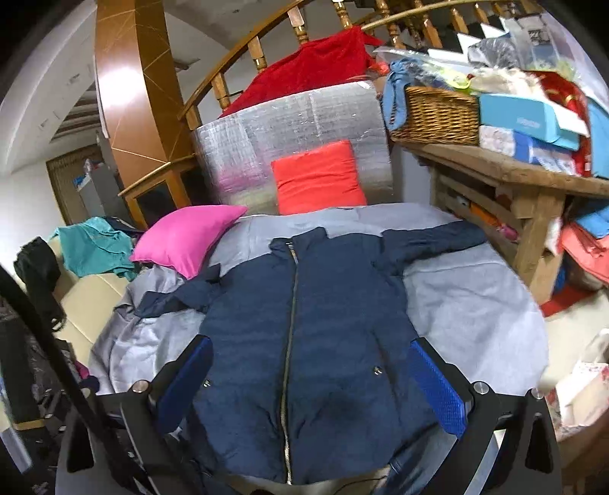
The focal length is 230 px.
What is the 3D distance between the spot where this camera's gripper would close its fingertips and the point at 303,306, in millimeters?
372

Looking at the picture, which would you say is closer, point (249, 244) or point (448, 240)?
point (448, 240)

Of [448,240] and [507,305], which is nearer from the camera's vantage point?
[507,305]

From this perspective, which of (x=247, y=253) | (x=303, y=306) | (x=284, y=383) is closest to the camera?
(x=284, y=383)

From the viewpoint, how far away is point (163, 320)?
599 millimetres

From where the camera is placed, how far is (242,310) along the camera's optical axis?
535mm

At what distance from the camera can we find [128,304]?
67.7 centimetres

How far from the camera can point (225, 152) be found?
1094mm

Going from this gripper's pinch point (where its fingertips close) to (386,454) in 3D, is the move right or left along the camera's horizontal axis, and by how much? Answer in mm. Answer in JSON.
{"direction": "right", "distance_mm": 103}

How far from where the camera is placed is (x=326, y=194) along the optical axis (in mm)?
1012

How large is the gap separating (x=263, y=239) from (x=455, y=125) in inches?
32.52

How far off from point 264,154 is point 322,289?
907mm

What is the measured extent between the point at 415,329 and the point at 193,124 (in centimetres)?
144.1

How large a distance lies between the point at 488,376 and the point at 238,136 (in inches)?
52.73

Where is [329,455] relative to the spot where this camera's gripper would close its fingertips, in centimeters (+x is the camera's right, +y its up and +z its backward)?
(2.9, -22.7, -12.1)

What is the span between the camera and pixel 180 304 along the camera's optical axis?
23.92 inches

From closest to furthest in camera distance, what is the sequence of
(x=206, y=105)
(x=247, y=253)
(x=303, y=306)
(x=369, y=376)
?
(x=369, y=376) → (x=303, y=306) → (x=247, y=253) → (x=206, y=105)

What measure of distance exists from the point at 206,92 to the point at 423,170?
131.0 centimetres

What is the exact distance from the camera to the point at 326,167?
1034mm

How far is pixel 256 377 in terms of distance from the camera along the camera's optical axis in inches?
14.63

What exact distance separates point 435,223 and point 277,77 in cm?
99.4

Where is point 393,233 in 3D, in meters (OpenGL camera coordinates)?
(0.222, 0.090, -0.573)

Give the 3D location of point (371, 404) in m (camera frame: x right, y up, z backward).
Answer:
(0.088, -0.189, -0.277)

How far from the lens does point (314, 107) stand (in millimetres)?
949

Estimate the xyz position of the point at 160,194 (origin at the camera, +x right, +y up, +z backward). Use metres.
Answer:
(-0.786, 0.397, -1.025)

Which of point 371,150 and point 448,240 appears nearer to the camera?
point 448,240

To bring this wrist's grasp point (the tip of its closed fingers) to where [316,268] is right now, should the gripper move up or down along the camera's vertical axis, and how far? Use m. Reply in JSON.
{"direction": "up", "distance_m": 0.037}
